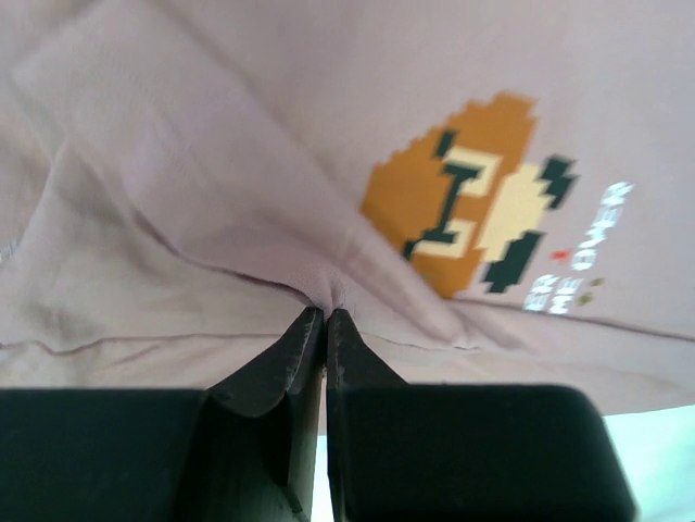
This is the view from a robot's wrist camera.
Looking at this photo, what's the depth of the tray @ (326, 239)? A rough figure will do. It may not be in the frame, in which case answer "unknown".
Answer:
unknown
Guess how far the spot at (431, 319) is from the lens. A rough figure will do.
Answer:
approximately 228 mm
